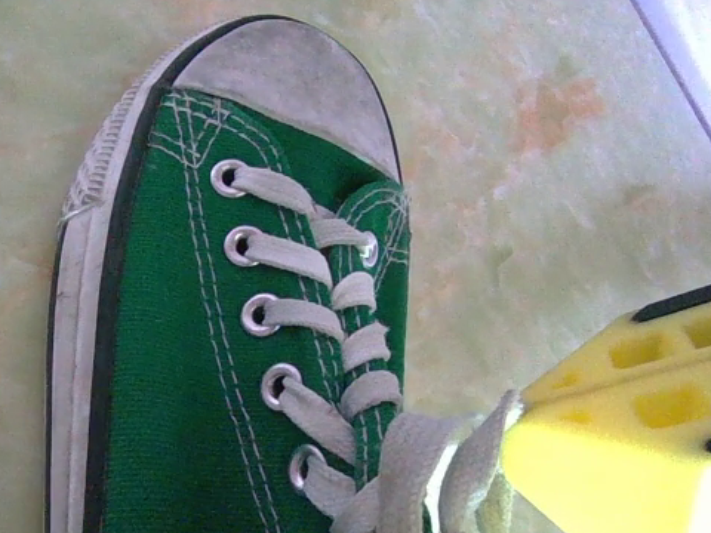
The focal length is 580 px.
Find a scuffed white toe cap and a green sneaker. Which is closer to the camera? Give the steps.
Scuffed white toe cap: pixel (279, 67), depth ~ 14.6 cm
Green sneaker: pixel (230, 307), depth ~ 12.1 cm
Compare the depths: 12.1 < 14.6
Answer: green sneaker
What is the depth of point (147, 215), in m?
0.12
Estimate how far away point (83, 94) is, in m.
0.16
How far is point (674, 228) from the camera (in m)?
0.39
